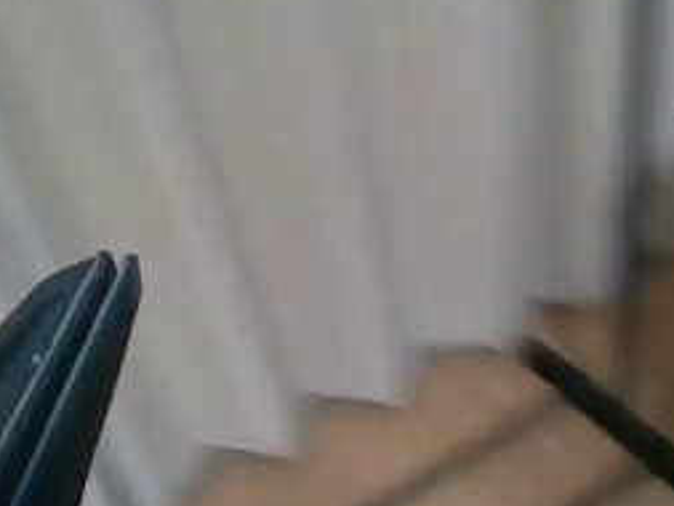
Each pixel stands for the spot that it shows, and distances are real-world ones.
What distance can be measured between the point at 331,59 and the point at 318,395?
51.2 cm

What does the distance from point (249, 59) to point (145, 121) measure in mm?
133

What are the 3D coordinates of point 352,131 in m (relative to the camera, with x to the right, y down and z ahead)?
(0.018, -0.137, 1.008)

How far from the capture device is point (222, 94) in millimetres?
982

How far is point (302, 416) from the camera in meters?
1.22

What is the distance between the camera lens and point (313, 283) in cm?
113.1

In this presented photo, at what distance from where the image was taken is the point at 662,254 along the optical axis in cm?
142.2

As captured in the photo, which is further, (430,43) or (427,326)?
(427,326)

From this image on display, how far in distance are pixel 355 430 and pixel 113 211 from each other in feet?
1.58

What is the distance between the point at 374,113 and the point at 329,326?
29.4 cm

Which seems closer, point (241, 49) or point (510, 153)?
point (241, 49)

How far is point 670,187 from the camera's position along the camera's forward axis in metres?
1.32

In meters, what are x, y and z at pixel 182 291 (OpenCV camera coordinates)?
(-0.181, 0.046, 1.044)

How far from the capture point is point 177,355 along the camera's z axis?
3.623 feet

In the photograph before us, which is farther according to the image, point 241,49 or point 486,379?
point 486,379

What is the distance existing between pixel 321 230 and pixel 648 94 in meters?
0.51

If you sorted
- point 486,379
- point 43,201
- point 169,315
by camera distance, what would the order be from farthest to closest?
point 486,379 → point 169,315 → point 43,201

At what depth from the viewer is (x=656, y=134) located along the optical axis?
1263 millimetres

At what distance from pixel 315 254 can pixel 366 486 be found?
1.065 feet

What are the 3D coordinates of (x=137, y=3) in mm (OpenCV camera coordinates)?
(-185, -231, 846)

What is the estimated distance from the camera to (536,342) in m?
1.30

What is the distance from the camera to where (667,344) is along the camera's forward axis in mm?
1274

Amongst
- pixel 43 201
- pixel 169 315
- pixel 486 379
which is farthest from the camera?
pixel 486 379
